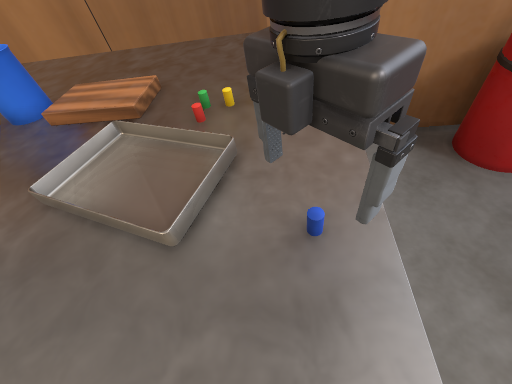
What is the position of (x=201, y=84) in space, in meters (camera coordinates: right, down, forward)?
(-0.142, -0.280, 0.638)

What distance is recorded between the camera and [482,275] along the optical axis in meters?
0.98

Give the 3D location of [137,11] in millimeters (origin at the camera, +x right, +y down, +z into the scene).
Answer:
(-606, -922, 1253)

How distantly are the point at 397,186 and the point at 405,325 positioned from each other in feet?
4.18

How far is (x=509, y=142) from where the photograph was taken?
1184 mm

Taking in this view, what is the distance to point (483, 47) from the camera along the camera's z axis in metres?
1.25

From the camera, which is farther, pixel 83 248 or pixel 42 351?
pixel 83 248

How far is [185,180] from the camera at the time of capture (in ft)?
1.30

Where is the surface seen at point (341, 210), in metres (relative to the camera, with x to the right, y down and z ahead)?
(0.112, 0.024, 0.322)

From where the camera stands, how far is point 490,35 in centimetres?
121.4

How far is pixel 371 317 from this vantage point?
236mm

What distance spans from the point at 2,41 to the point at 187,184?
1903mm

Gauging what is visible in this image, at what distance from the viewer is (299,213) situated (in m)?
0.33

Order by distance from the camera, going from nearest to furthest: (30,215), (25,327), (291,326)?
(291,326)
(25,327)
(30,215)

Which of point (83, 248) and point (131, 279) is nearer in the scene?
point (131, 279)

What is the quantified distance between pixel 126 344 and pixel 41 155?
475 millimetres

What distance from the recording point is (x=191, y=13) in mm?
1242

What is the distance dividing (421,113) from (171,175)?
5.613ft

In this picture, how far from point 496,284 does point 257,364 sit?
3.936ft

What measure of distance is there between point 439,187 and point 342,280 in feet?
4.42

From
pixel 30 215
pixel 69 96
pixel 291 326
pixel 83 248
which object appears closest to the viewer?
pixel 291 326

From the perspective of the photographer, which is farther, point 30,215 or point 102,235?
point 30,215

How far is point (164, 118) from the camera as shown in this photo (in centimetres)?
54.7
